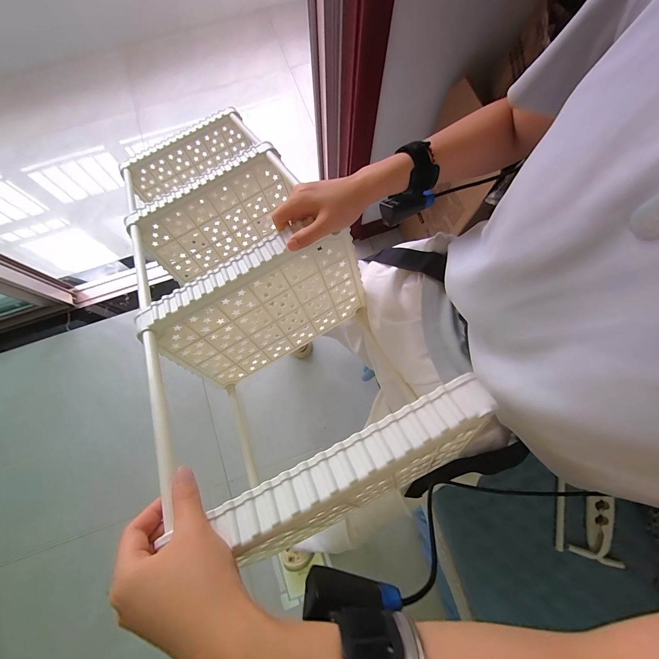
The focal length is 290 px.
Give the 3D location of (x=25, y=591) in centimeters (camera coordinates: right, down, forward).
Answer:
(-99.9, 86.1, 96.1)

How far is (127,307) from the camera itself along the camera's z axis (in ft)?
3.873

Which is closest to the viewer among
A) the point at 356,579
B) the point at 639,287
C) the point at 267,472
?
the point at 639,287

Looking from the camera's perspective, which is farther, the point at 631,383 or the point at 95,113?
the point at 95,113

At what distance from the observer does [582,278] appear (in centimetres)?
17.3

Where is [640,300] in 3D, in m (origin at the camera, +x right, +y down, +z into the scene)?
(0.157, -0.015, 0.148)

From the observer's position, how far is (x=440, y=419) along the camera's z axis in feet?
0.714

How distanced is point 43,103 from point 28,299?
3.085 feet

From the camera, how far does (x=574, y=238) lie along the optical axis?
0.567 feet

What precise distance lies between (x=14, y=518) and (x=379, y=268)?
1.534 meters

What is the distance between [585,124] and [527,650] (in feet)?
1.045

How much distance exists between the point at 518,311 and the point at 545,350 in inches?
1.30

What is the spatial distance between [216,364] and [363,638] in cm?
33.9

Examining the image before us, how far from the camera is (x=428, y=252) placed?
38.3 centimetres

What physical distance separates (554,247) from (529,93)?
154 mm

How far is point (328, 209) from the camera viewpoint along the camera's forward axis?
314 millimetres

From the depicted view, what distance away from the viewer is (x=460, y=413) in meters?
0.217

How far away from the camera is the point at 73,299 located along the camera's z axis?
1.156m

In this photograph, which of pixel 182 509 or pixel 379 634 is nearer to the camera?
pixel 379 634

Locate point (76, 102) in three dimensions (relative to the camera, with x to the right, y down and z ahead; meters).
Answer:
(-1.114, -0.998, 1.287)

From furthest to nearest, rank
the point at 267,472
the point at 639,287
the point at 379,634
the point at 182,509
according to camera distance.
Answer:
the point at 267,472, the point at 182,509, the point at 379,634, the point at 639,287

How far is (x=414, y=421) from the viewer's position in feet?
0.727

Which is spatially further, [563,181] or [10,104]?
[10,104]
